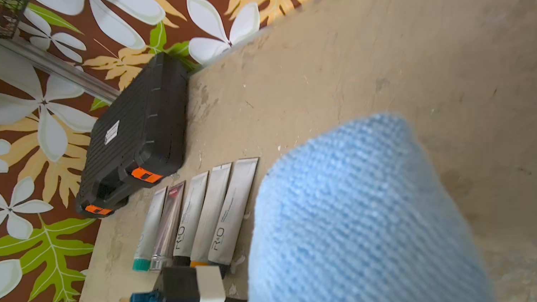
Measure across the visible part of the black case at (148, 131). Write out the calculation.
True size ≈ 39.8 cm
Endpoints: (79, 213), (187, 87)
Size in pixels = √((187 - 79)² + (213 - 87)²) = 166 px
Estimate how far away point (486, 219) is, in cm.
19.6
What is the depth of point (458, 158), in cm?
21.9
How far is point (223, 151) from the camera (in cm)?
43.3
